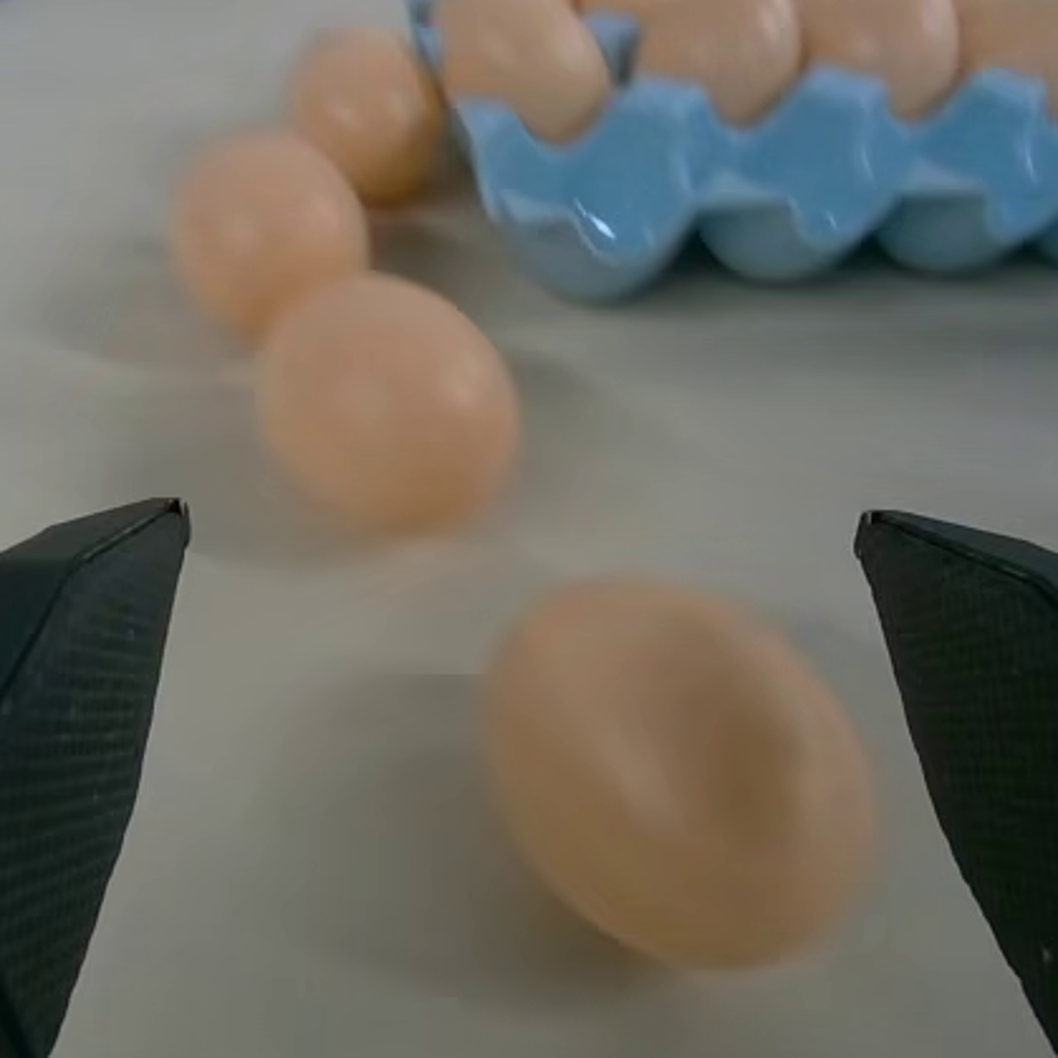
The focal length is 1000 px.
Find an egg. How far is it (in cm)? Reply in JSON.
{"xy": [675, 768], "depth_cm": 10.4}
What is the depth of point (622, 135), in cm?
22.7
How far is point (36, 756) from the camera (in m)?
0.07
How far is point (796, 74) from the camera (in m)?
0.25
